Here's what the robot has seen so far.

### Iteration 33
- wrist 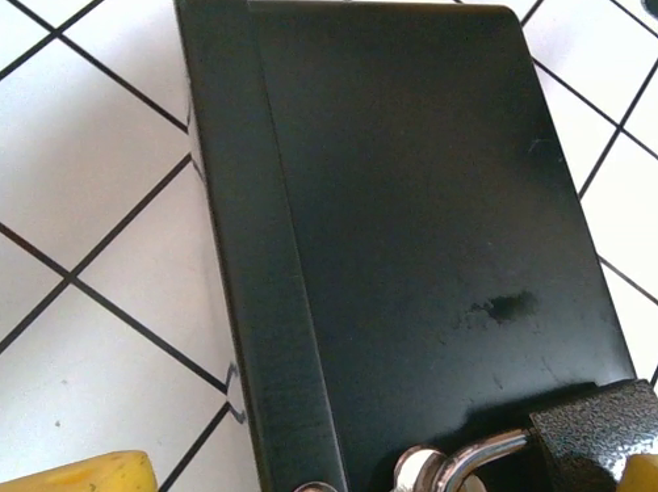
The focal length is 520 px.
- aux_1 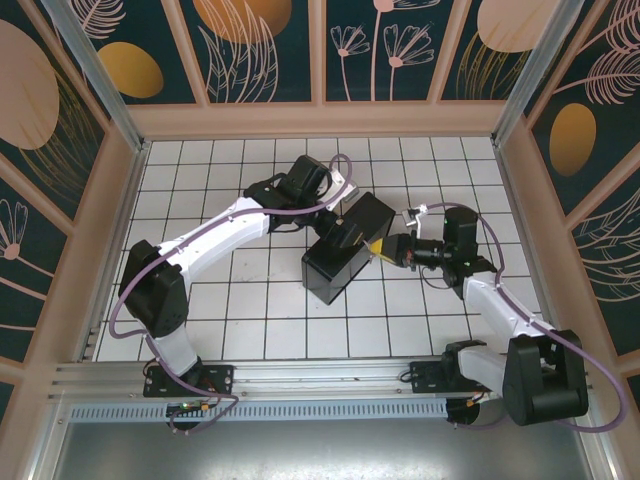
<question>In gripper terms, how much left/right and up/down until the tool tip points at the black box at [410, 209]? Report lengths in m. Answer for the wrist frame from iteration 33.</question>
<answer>It needs 0.005 meters right and 0.039 meters up.</answer>

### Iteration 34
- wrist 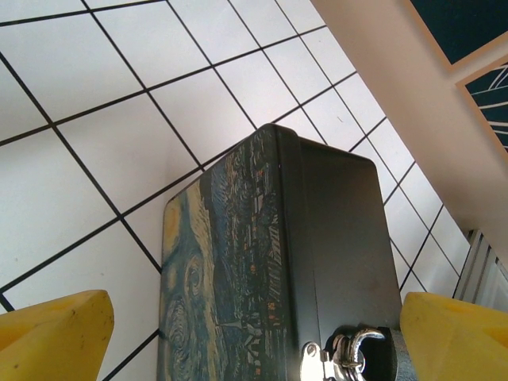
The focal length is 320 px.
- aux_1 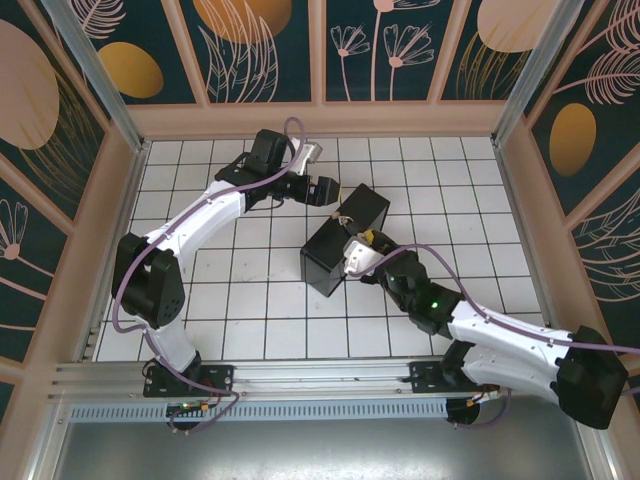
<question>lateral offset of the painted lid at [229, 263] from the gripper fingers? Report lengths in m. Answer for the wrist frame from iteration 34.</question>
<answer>0.015 meters left or so.</answer>
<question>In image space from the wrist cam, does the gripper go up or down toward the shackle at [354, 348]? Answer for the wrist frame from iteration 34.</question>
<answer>Needs to go down.</answer>
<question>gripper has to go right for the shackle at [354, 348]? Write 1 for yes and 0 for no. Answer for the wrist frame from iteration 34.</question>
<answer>1</answer>
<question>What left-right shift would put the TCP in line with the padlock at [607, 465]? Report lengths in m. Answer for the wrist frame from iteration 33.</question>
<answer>Roughly 0.041 meters right.</answer>
